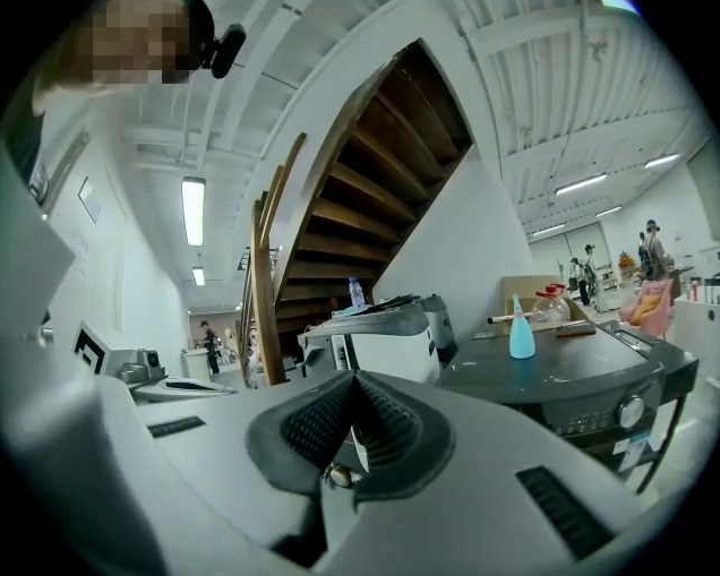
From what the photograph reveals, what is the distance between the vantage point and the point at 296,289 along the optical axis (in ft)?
5.234

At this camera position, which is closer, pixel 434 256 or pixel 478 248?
pixel 478 248

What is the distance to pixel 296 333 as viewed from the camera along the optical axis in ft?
6.318

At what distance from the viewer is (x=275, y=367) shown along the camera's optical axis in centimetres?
132.0

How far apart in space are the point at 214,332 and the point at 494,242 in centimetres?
624.8

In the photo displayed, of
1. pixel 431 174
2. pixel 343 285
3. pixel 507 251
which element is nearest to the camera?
pixel 507 251

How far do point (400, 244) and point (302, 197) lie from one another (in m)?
1.271

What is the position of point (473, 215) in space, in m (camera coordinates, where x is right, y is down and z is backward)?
(1.153, -0.731, -1.453)

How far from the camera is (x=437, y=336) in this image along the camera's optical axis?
4.121 ft

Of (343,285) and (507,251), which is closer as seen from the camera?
(507,251)

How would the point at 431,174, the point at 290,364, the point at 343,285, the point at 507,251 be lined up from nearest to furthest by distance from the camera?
the point at 507,251, the point at 431,174, the point at 290,364, the point at 343,285

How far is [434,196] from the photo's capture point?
1.640 m

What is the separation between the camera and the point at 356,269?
1.921m

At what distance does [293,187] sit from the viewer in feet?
4.697

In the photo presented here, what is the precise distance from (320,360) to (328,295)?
109.3 cm

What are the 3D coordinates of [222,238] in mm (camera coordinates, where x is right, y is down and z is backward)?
(-2156, -772, -2180)

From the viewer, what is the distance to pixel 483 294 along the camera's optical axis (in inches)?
57.03

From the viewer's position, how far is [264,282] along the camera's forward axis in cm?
144.2

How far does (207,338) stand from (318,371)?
5.101 meters

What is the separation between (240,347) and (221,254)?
175.6cm

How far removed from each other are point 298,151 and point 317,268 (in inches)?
39.23

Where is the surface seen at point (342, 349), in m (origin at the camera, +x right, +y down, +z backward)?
(-0.079, 0.277, -0.744)

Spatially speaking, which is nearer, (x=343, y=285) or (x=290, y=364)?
(x=290, y=364)
